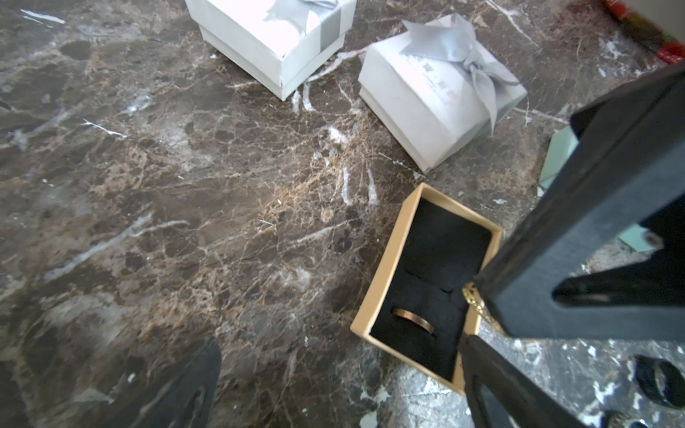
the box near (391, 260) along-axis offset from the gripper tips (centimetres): 3
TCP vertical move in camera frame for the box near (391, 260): up
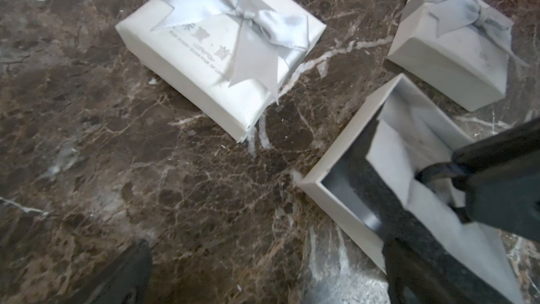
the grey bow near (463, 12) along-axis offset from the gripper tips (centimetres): 12
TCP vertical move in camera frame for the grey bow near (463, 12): up
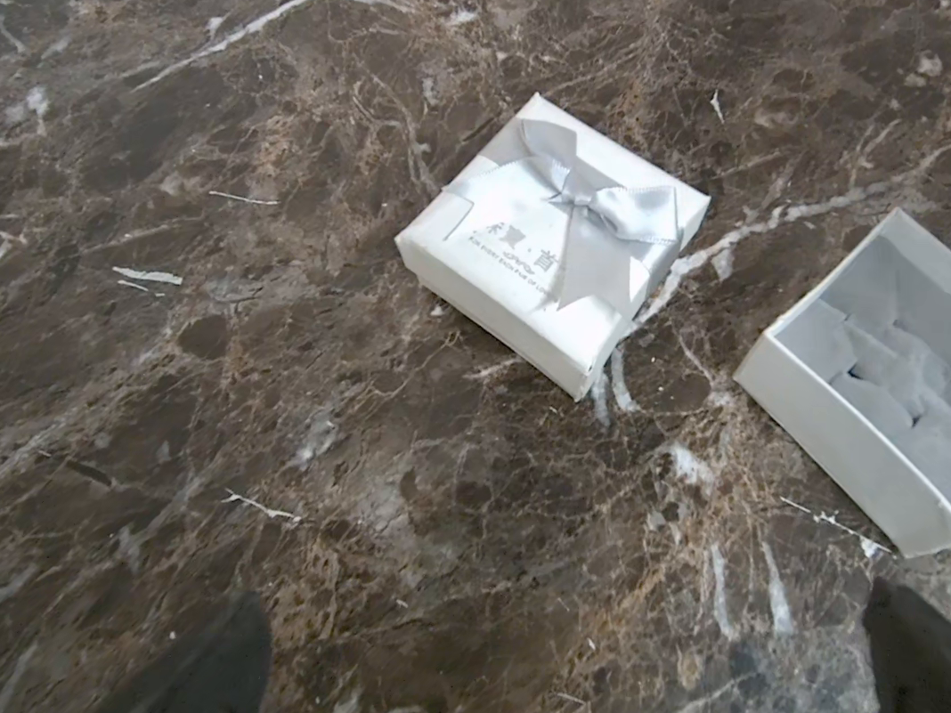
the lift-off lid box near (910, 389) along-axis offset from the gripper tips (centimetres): 9
